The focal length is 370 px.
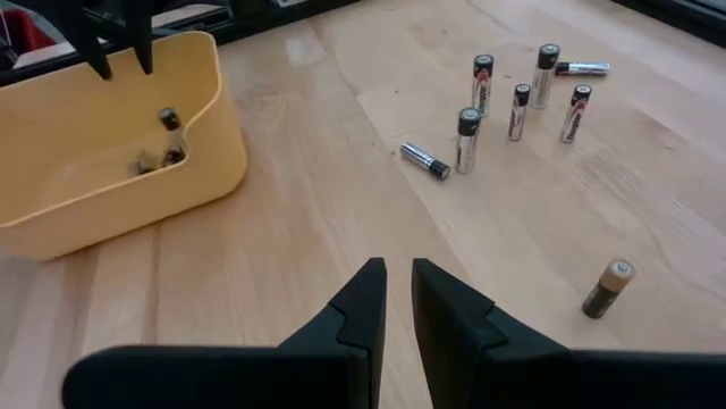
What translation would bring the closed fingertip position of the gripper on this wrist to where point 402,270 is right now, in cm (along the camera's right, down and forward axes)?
(1.2, 2.2, 11.4)

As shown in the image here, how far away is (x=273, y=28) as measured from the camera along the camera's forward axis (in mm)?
479

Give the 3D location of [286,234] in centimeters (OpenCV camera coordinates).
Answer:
(-5.5, 2.1, 25.6)

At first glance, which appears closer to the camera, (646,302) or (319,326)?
(319,326)

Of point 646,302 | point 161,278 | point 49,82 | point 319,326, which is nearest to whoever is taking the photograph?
point 319,326

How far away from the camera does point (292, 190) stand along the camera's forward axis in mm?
283

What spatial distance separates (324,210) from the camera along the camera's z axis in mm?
264

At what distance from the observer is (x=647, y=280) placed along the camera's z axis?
0.643 feet

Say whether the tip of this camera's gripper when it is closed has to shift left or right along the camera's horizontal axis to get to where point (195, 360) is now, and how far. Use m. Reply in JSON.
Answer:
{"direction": "left", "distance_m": 0.027}

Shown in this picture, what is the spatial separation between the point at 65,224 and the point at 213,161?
105 mm

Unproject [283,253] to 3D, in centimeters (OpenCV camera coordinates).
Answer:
(-5.5, 3.3, 24.5)

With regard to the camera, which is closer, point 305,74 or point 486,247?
point 486,247

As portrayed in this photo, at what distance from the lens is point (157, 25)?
518 millimetres

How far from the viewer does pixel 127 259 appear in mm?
263

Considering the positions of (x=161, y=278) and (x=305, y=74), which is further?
(x=305, y=74)

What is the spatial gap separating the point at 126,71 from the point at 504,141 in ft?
1.041

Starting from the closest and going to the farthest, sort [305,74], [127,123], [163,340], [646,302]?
1. [646,302]
2. [163,340]
3. [127,123]
4. [305,74]

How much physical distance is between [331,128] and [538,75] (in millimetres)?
171

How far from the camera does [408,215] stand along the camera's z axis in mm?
250

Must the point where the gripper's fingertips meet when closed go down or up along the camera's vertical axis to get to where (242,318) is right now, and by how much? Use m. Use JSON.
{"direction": "down", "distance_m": 0.050}

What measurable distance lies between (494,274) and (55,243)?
293mm

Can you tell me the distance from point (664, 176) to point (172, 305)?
1.078 ft

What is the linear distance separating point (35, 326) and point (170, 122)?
0.187 meters

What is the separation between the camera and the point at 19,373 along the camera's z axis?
21.8 cm

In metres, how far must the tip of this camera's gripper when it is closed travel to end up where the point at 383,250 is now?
0.126

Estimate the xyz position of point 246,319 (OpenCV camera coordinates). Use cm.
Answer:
(-7.1, 6.9, 21.8)

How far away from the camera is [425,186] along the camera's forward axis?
264 millimetres
